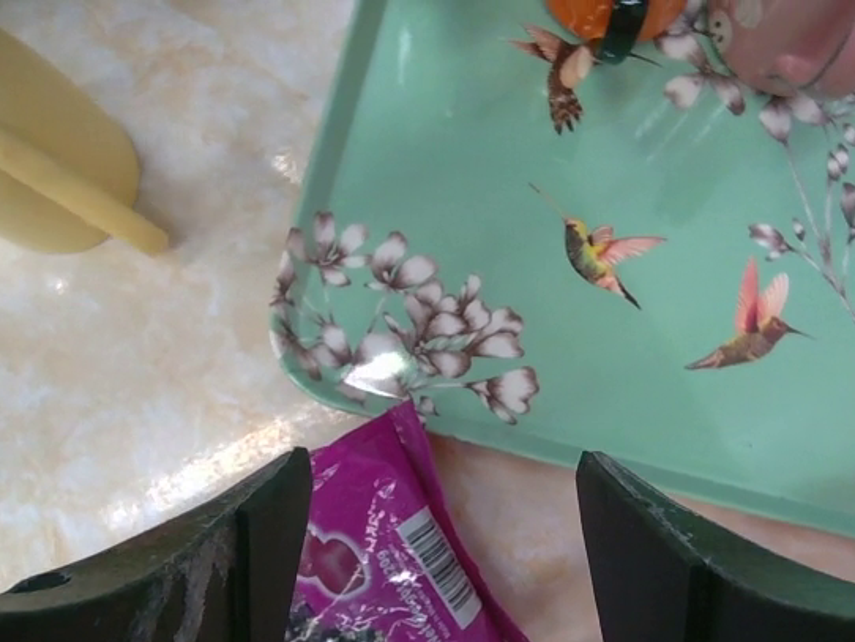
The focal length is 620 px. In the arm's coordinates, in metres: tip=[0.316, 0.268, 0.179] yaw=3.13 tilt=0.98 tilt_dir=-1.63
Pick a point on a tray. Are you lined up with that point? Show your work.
Tray: pixel (431, 287)
Going straight down, the gripper lands at: (428, 459)
Error right in the image ≈ 0.001 m
Error up in the image ≈ 0.085 m
Image right, in the arm's axes = (cos(yaw), sin(yaw)) = (cos(3.13), sin(3.13)) = (-1.000, 0.012)
Image up, in the arm's axes = (-sin(yaw), cos(yaw)) = (-0.012, -1.000)
Move = error right * image right + error up * image up = 0.001 * (-1.000, 0.012) + 0.085 * (-0.012, -1.000) = (-0.002, -0.085) m
Target = tip + move = (0.316, 0.268) + (-0.002, -0.085) = (0.314, 0.183) m
Length of the move = sqrt((-0.002)^2 + (-0.085)^2) = 0.085 m
Lined up (within 0.02 m)? 0.085 >= 0.02, so no
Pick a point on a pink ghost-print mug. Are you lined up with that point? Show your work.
Pink ghost-print mug: pixel (816, 48)
Going straight down, the gripper lands at: (428, 459)
Error right in the image ≈ 0.172 m
Error up in the image ≈ 0.186 m
Image right, in the arm's axes = (cos(yaw), sin(yaw)) = (cos(3.13), sin(3.13)) = (-1.000, 0.012)
Image up, in the arm's axes = (-sin(yaw), cos(yaw)) = (-0.012, -1.000)
Move = error right * image right + error up * image up = 0.172 * (-1.000, 0.012) + 0.186 * (-0.012, -1.000) = (-0.174, -0.184) m
Target = tip + move = (0.316, 0.268) + (-0.174, -0.184) = (0.142, 0.084) m
Length of the move = sqrt((-0.174)^2 + (-0.184)^2) = 0.253 m
Lined up (within 0.02 m)? 0.253 >= 0.02, so no
